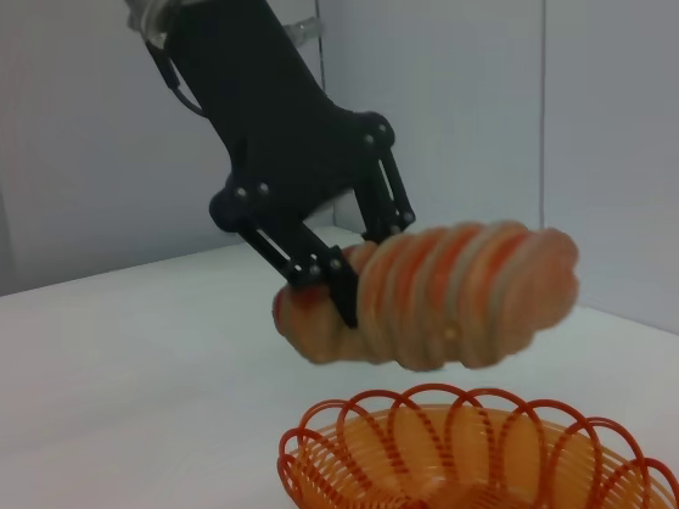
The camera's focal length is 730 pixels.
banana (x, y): Banana not visible.
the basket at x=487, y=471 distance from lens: 38.5 cm.
